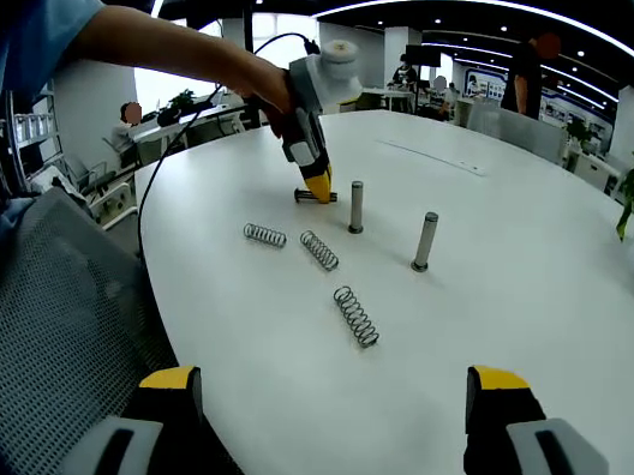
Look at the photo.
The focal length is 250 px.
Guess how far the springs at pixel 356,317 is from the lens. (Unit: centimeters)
17.7cm
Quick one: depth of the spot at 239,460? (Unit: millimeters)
100mm
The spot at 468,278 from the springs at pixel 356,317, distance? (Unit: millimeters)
124mm
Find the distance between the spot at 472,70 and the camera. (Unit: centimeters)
453.8cm
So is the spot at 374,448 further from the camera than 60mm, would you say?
yes
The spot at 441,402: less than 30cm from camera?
yes
